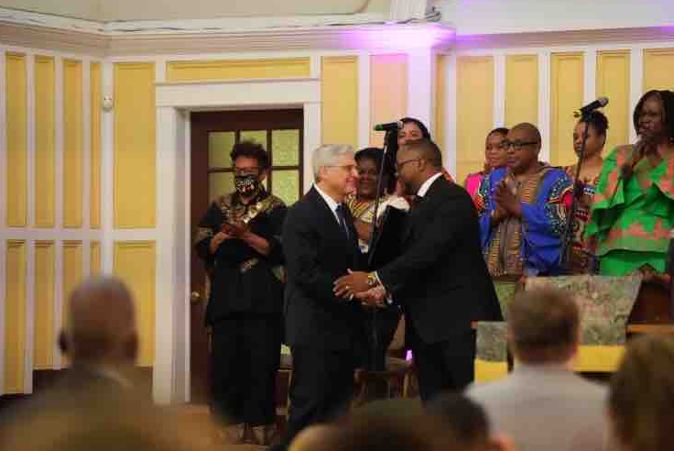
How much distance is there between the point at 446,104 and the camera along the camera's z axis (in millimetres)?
13685

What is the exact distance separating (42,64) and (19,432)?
1251 centimetres

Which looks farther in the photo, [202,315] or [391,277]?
[202,315]

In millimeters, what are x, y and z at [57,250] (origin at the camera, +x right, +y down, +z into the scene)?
(-1925, 173, 14231)

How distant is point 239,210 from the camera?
39.8ft

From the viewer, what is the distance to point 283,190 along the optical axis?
48.4 feet

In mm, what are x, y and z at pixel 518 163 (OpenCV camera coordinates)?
(919, -312, 10447)

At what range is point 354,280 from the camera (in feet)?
30.6

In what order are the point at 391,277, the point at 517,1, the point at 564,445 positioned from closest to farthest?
the point at 564,445
the point at 391,277
the point at 517,1

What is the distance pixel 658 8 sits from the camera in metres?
12.9

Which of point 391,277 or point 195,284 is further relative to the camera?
point 195,284

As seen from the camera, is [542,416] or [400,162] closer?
[542,416]

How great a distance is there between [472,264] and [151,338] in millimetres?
5633

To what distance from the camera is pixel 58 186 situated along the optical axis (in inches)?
564

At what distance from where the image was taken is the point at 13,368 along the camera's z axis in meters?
13.9

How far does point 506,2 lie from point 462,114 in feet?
2.69

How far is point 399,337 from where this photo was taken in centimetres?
1191

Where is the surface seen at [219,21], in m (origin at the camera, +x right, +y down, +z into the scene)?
(-0.82, -1.41, 14.35)

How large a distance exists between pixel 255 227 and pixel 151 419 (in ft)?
33.3

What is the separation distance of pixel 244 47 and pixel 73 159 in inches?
56.7

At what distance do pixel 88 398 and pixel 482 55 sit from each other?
38.6 ft

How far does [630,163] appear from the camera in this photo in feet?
29.6

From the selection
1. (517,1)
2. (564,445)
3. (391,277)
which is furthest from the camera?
(517,1)
